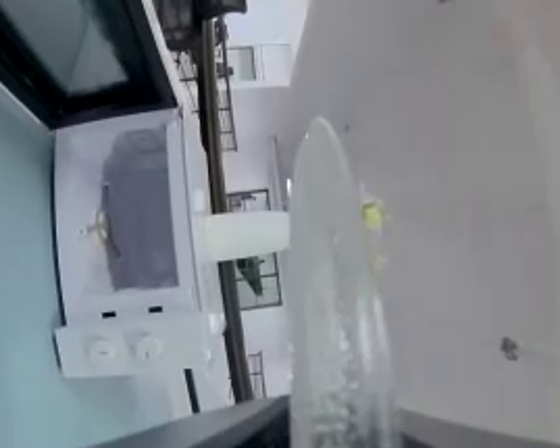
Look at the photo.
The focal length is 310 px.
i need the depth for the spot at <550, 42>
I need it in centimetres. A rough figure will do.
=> 185cm
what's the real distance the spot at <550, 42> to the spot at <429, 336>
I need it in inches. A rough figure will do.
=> 129in
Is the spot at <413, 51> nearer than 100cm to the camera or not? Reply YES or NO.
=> NO
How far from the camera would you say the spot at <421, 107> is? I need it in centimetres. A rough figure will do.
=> 341cm
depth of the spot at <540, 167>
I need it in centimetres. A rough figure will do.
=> 213cm
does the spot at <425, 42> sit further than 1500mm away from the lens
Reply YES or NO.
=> YES
